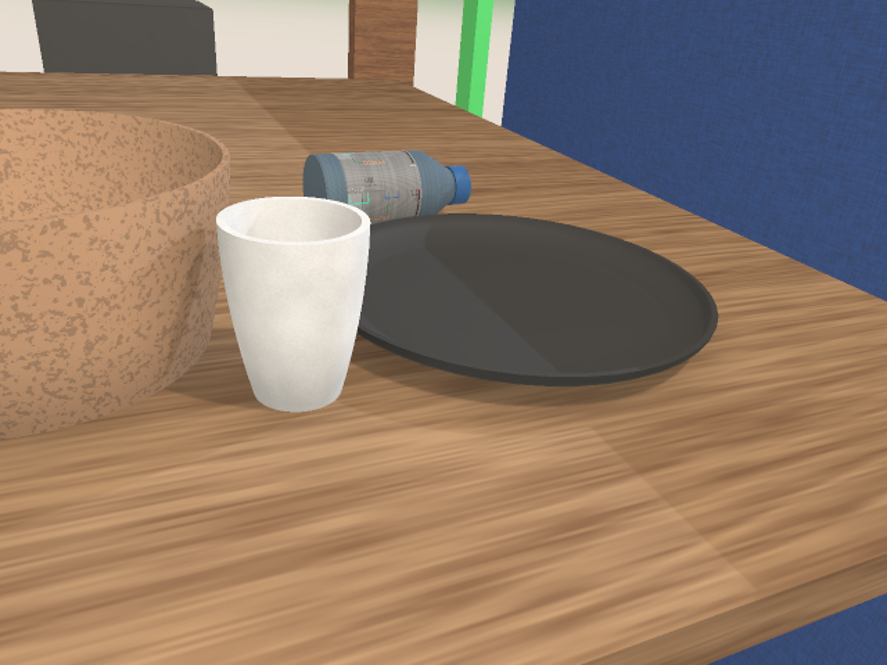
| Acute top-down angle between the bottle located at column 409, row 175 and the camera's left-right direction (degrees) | 27 degrees |
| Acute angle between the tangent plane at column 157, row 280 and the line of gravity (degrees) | 8 degrees |
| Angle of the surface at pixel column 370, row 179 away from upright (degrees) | 34 degrees |
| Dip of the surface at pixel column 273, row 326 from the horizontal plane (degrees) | 83 degrees |
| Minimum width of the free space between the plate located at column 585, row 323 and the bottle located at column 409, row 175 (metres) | 0.012 meters |
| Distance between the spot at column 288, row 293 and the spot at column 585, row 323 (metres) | 0.193 meters |
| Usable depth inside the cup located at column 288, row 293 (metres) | 0.080 meters |
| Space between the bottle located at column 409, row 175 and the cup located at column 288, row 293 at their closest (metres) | 0.163 meters |
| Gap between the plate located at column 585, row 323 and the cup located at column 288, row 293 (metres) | 0.012 meters |
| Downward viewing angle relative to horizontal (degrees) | 27 degrees |
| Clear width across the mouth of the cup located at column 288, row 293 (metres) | 0.055 meters |
